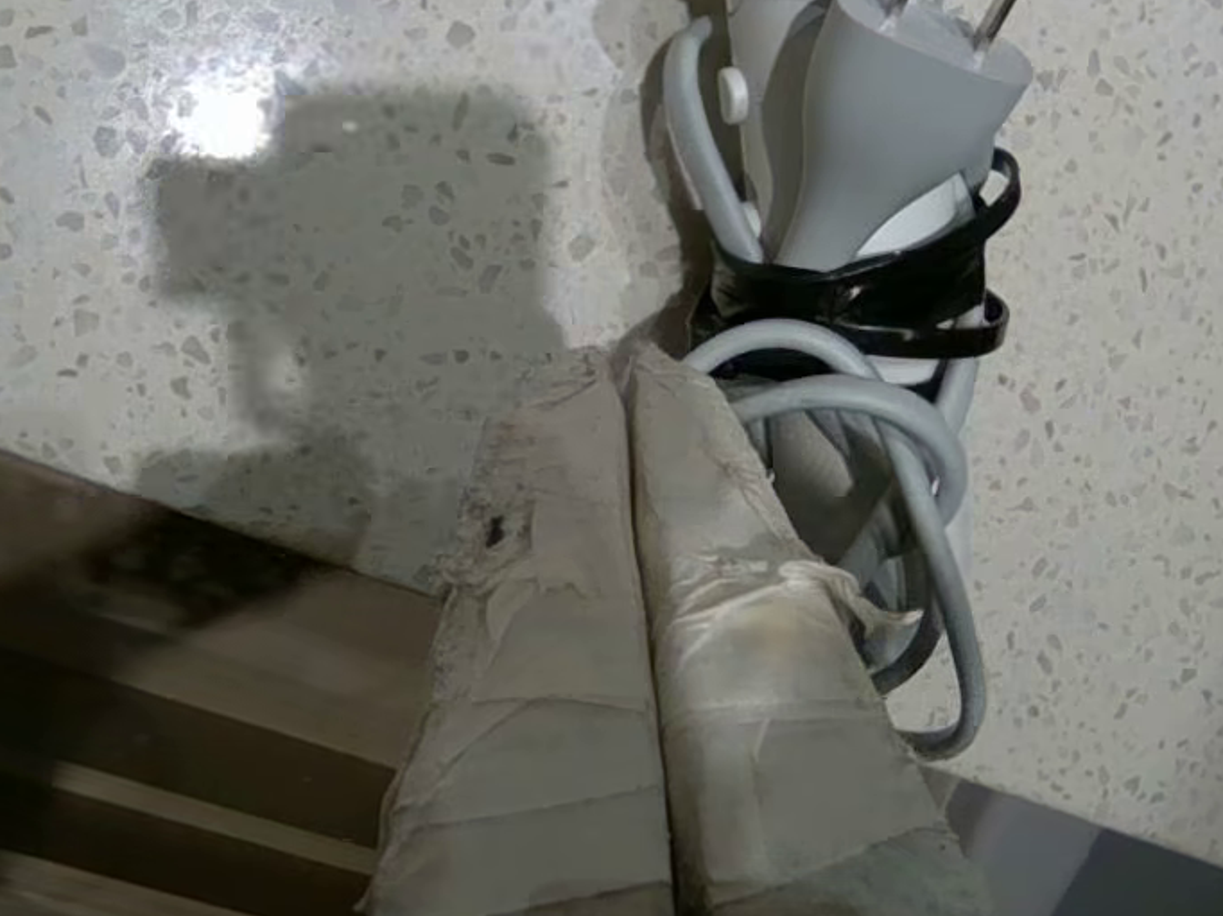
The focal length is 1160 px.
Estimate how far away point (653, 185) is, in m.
0.231
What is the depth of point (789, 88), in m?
0.189
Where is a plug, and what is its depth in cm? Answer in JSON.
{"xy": [917, 74], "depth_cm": 17.2}
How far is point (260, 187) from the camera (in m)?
0.215
